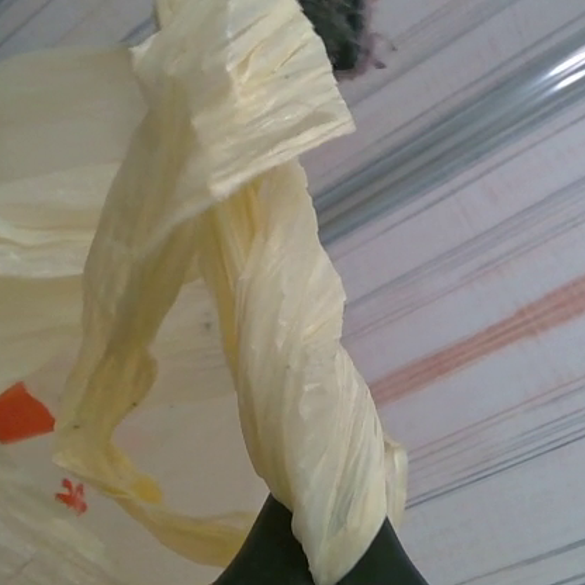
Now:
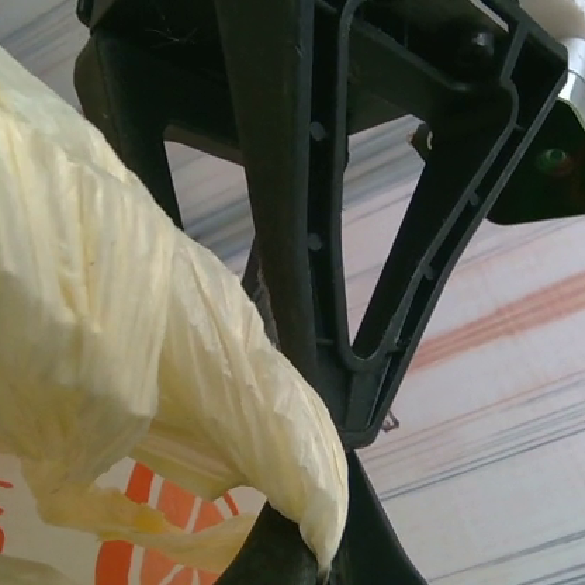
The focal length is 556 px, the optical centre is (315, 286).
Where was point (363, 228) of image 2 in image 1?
[386, 242]
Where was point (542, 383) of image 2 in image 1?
[566, 381]
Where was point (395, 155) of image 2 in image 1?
[412, 168]
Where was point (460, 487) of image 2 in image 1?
[488, 489]
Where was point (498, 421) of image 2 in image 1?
[523, 421]
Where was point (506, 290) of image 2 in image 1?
[527, 291]
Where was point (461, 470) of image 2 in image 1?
[489, 472]
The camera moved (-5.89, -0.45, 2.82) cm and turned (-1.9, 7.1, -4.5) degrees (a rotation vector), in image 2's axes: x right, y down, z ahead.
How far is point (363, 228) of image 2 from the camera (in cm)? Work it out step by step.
Same point in image 1: (386, 242)
Lens distortion: small
Without the rotation = (386, 242) rotated by (1.9, -7.1, 4.5) degrees = (321, 227)
Shift in x = 321 - 363 = -42 px
Pixels from centre = 321 - 315 = 6 px
Depth = (focal length × move right - pixels from centre × move ahead) / shift = (556 × (-5.89) - 6 × 2.82) / (-42) = (-3274.84 - 16.92) / (-42) = -3291.76 / (-42) = 78.4 cm
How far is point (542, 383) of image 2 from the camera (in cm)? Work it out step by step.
Same point in image 1: (566, 381)
Lens distortion: small
Without the rotation = (566, 381) rotated by (1.9, -7.1, 4.5) degrees = (479, 374)
Shift in x = 479 - 542 = -63 px
Pixels from centre = 479 - 315 = 164 px
Depth = (focal length × move right - pixels from centre × move ahead) / shift = (556 × (-5.89) - 164 × 2.82) / (-63) = (-3274.84 - 462.48) / (-63) = -3737.32 / (-63) = 59.3 cm
